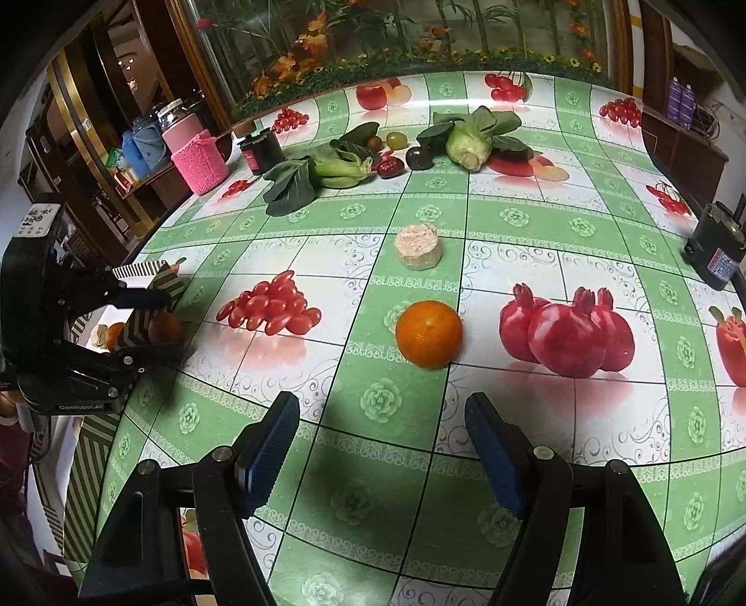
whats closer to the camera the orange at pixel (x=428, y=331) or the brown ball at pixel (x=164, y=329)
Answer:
The orange
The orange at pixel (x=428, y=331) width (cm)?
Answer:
3.2 cm
